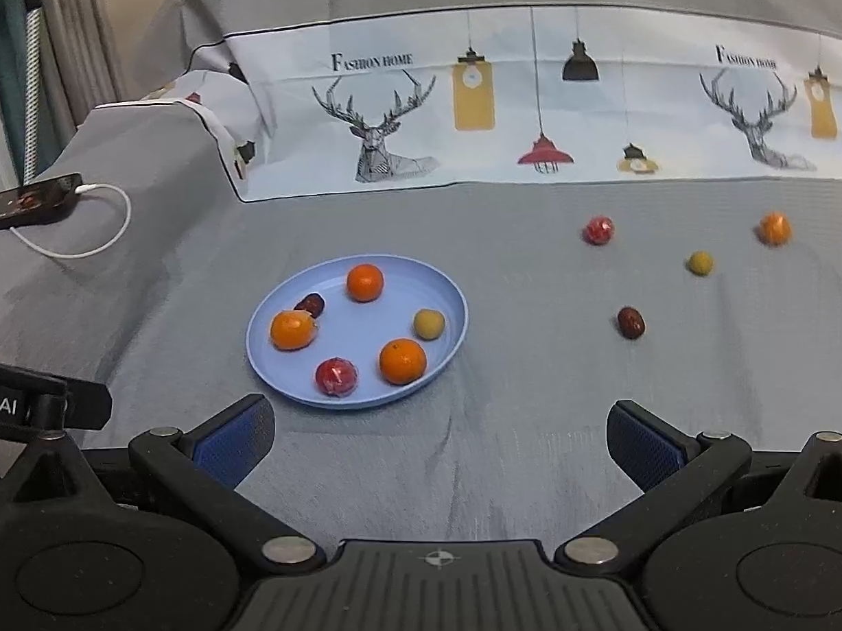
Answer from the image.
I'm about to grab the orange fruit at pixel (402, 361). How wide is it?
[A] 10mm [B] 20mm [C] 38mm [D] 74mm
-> C
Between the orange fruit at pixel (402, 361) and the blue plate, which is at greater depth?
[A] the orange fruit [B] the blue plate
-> B
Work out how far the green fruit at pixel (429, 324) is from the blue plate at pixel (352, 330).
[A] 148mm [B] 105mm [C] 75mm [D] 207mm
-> C
